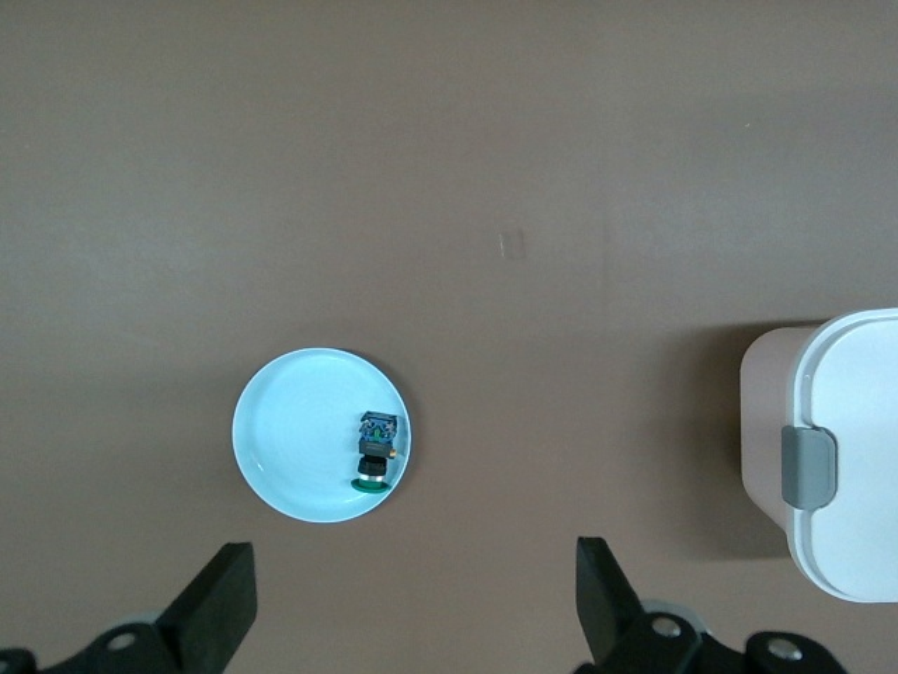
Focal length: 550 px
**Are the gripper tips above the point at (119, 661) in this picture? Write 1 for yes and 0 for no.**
1.

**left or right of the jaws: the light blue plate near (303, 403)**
Left.

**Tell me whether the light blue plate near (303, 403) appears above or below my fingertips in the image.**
Above.

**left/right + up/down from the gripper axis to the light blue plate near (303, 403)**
5.8 inches to the left and 1.5 inches down.

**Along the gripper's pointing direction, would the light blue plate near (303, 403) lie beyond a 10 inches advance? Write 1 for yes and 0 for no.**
1

